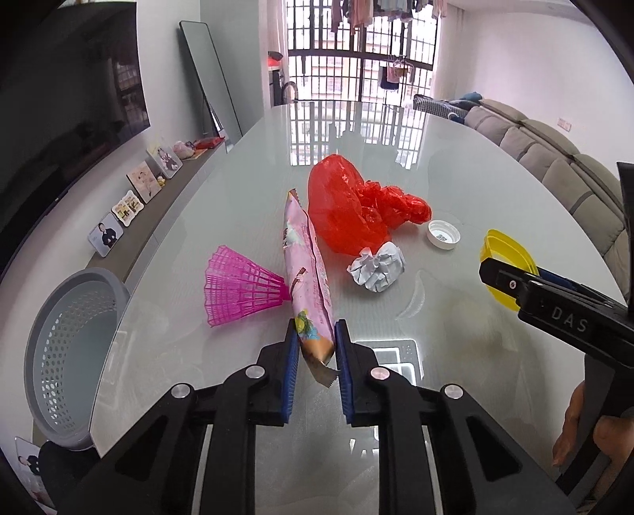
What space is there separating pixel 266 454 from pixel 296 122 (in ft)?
2.333

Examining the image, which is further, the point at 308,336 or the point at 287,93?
the point at 287,93

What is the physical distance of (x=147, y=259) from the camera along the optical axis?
2.661 feet

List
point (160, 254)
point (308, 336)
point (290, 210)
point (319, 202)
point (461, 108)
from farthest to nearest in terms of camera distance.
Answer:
point (461, 108) → point (160, 254) → point (319, 202) → point (290, 210) → point (308, 336)

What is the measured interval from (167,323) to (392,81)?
3.739 meters

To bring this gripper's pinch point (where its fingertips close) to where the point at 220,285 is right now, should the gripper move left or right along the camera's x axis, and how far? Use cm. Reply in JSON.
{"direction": "left", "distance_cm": 6.9}

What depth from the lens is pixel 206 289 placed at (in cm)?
15.9

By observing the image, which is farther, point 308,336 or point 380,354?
point 380,354

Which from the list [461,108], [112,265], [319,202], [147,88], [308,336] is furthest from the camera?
[461,108]

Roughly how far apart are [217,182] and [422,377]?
38.0cm

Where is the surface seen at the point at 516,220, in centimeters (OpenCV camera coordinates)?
(34.1, -7.7, 30.7)

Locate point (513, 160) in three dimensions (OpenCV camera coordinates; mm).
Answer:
(643, -343, 544)

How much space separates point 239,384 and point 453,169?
515mm

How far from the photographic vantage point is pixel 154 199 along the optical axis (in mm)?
1015

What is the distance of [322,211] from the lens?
0.198 meters

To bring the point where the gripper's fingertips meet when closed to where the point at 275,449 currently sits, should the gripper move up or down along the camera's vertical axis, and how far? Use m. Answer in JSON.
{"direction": "down", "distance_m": 0.085}

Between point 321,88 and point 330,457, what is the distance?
13.672 ft

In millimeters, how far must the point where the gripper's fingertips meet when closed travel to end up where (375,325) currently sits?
76

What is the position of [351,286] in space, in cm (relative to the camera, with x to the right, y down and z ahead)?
(3.1, 1.9, 21.5)

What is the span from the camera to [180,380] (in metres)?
0.151

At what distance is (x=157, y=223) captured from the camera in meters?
0.879

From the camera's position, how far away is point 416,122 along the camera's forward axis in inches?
26.66

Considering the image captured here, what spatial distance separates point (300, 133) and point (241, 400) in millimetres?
578

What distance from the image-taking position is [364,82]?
9.774 feet

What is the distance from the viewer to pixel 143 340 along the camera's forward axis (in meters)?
0.169

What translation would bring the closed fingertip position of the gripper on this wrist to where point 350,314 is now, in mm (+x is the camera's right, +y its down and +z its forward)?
(28, 6, 65)

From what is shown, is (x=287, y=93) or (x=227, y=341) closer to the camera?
(x=227, y=341)
